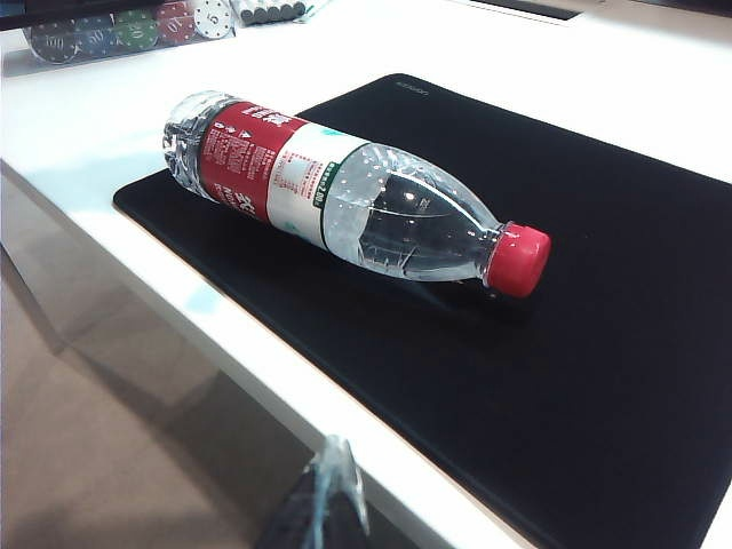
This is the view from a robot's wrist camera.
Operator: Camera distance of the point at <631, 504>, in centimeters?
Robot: 18.9
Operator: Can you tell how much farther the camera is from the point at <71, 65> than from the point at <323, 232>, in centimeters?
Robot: 26.9
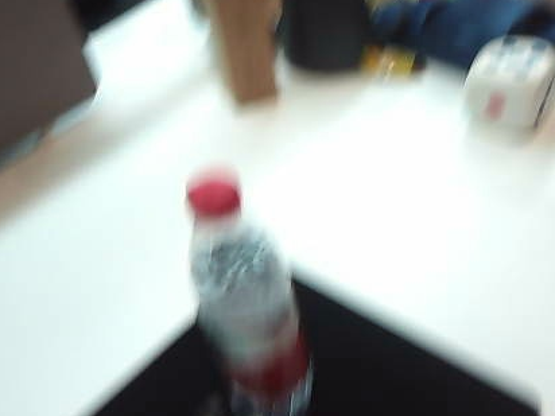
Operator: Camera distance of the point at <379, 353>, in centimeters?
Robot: 51.1
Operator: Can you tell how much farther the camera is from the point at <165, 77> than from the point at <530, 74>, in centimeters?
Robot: 27.8
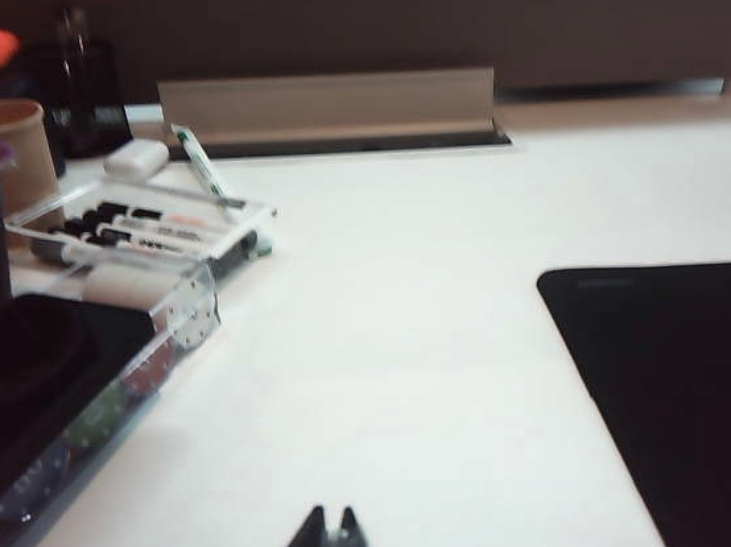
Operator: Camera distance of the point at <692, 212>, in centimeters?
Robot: 47.4
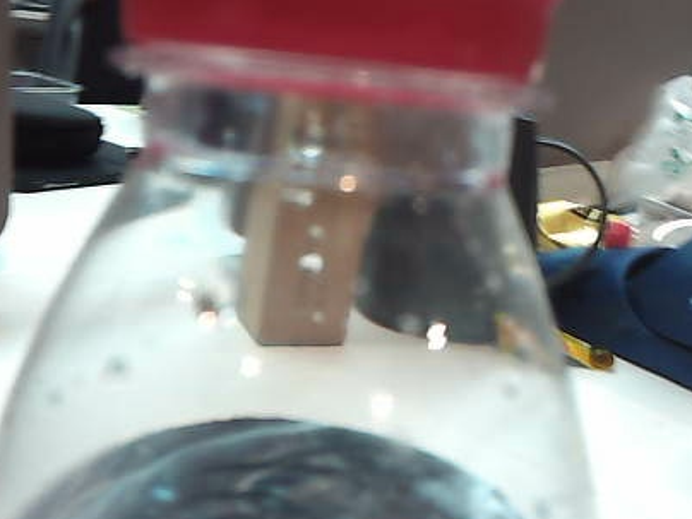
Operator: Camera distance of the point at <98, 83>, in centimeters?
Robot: 192.7
